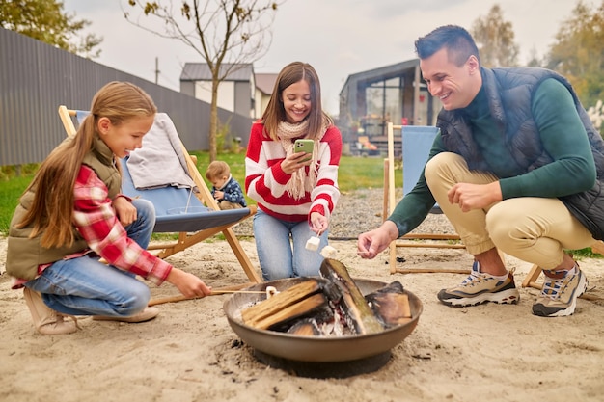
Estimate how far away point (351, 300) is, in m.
1.893
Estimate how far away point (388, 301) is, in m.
1.994
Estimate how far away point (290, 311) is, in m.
1.830
